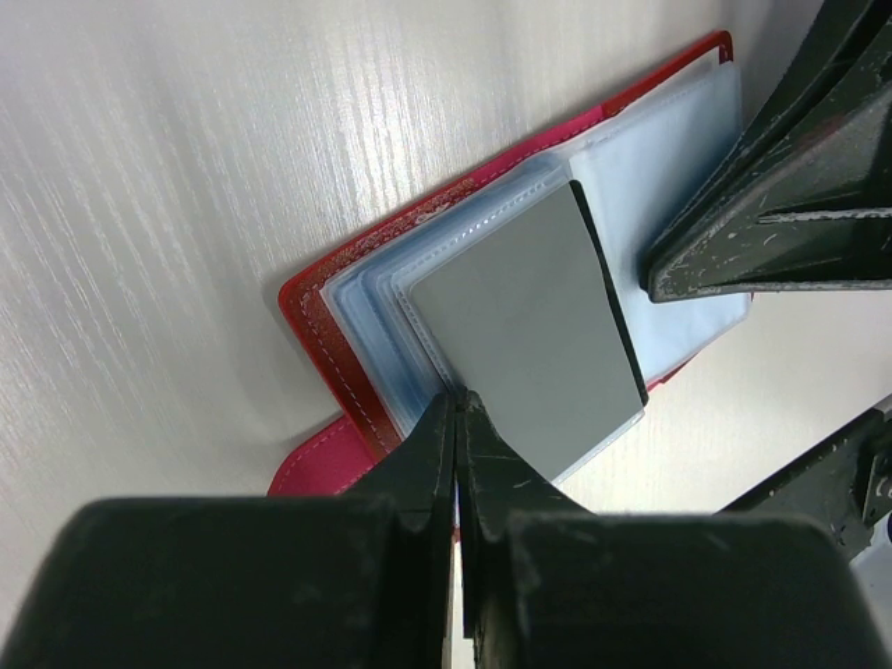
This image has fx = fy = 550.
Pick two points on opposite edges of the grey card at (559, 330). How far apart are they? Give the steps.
True size ≈ 4.9 cm
Endpoints: (471, 389), (609, 298)
Size in pixels = √((609 − 471)² + (389 − 298)²) = 165 px
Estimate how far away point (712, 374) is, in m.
0.226
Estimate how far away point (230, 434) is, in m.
0.133
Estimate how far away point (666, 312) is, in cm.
18.4
